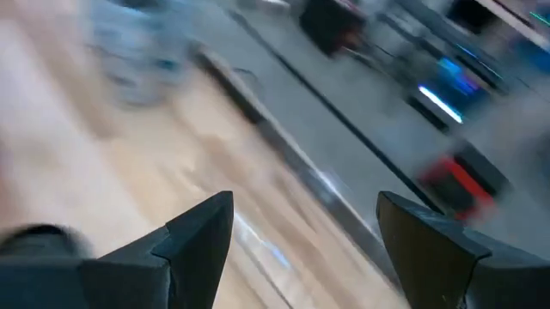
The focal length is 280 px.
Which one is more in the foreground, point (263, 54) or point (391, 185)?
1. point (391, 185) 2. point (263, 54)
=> 1.
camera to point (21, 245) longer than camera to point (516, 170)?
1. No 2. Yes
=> 1.
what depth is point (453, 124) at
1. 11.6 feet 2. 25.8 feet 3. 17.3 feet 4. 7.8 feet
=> 4.
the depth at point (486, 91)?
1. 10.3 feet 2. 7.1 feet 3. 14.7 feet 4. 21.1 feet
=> 2.
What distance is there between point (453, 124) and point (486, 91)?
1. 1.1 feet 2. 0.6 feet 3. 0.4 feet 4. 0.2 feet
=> 1.
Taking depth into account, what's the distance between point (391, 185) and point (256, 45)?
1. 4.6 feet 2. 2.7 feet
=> 1.
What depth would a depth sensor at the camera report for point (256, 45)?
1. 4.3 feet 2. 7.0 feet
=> 2.
